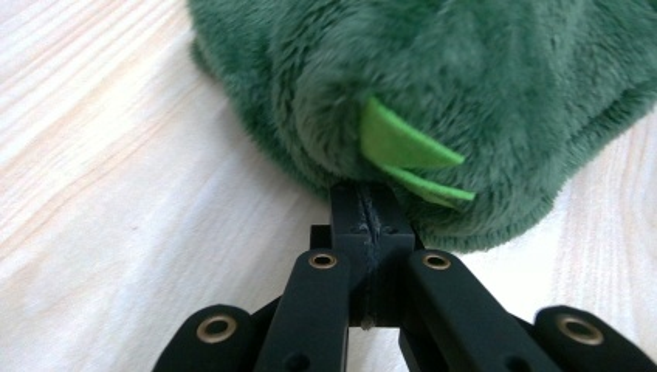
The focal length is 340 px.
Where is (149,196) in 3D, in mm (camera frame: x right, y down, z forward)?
(-61, 3, 115)

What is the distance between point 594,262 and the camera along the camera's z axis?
123mm

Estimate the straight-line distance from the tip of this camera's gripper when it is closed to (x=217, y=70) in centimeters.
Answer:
6.9

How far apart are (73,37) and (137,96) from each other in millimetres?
41

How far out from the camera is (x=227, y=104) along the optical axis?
0.436 ft

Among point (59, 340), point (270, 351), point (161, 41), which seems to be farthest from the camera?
point (161, 41)

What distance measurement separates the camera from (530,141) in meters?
0.087

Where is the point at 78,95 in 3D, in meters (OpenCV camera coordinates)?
(-0.095, -0.035, 0.127)

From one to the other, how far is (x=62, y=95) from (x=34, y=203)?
0.144 feet

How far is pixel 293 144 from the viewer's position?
0.343ft

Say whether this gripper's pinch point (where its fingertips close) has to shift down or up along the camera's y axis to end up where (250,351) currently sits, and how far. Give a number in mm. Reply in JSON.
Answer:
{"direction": "down", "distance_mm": 19}

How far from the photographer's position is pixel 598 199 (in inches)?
5.30

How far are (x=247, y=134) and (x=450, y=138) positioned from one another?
7.5 centimetres

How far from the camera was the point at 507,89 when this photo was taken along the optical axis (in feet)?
0.272

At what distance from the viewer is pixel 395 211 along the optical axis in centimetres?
8.2

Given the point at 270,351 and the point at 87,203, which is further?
the point at 87,203

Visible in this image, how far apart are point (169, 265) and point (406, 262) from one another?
0.076 m

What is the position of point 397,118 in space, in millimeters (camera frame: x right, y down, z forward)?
(17, -17, 83)

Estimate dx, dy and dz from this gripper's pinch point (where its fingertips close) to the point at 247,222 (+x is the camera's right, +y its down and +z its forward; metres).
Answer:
(-0.037, 0.005, 0.002)

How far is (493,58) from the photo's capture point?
0.081 meters

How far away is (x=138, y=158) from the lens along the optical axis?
0.120 metres

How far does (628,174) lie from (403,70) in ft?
0.419

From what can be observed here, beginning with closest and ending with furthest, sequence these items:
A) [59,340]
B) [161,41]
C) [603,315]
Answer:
[59,340] < [603,315] < [161,41]

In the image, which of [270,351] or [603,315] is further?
[603,315]

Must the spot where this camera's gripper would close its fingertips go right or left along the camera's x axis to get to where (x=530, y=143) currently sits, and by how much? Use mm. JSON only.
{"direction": "right", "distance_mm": 43}
